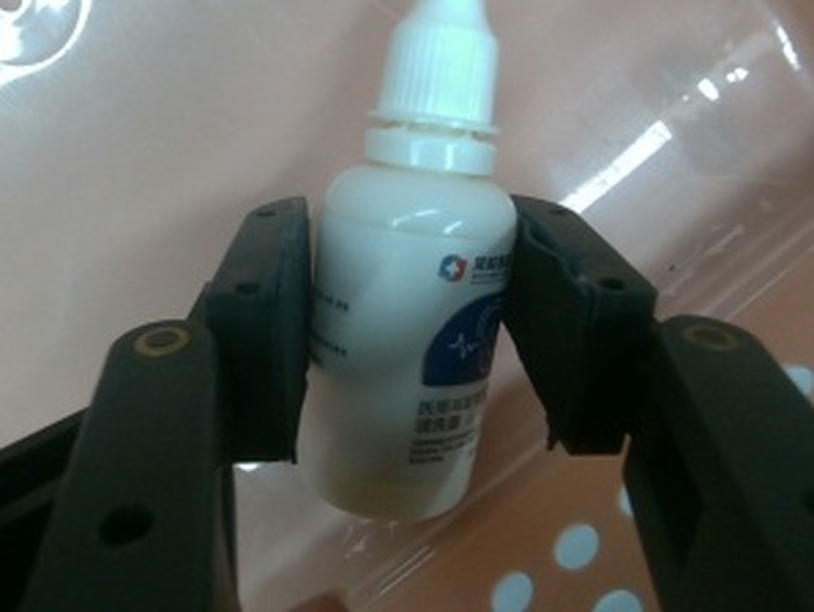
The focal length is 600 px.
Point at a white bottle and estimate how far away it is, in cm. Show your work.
Position in the image: (413, 244)
Opposite edges: (320, 223), (510, 250)
Size in the image = √((510 − 320)² + (250 − 223)²) = 192 px
Actual size ≈ 2.9 cm
Depth = focal length × actual size ÷ size in the image = 600 × 2.9 ÷ 192 = 9.1 cm
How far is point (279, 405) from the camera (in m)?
0.079
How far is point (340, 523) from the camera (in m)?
0.132
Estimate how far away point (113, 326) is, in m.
0.115
